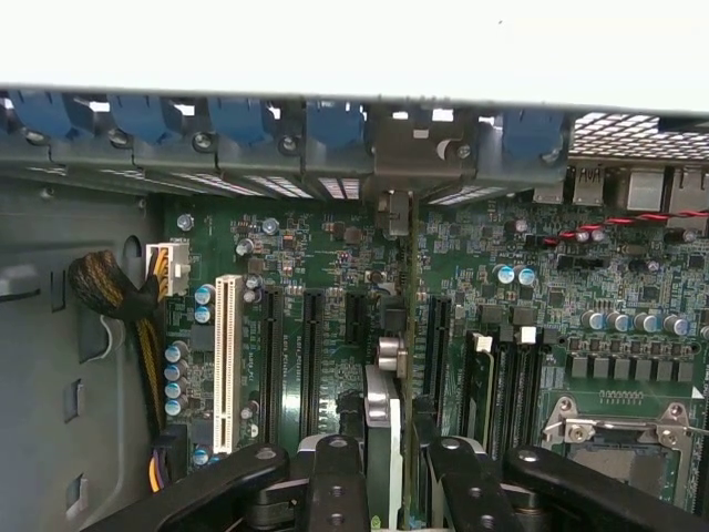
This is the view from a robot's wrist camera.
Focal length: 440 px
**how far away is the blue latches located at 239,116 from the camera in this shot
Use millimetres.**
89 mm

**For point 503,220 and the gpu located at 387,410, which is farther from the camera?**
point 503,220

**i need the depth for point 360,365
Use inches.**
8.6 in

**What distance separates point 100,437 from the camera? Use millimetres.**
180 mm

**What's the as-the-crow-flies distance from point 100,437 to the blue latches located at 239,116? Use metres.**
0.159 m

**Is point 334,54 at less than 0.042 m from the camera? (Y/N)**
N

